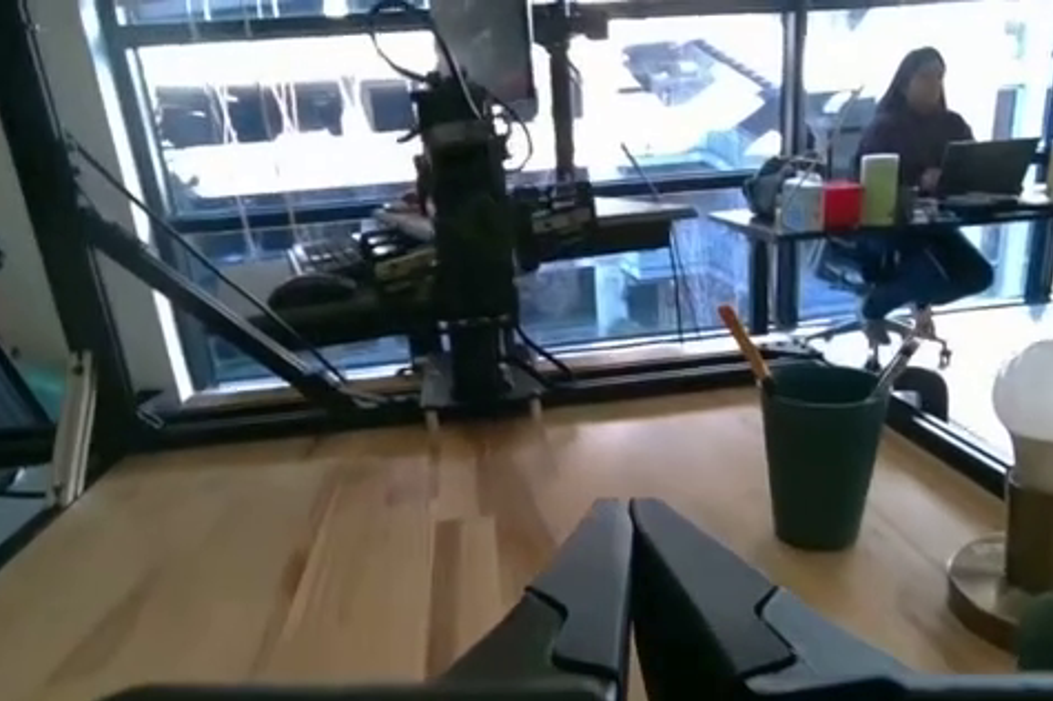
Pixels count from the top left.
Prompt: need width of the dark cup at x=825, y=413
Use centimeters.
Response: about 6.4 centimeters

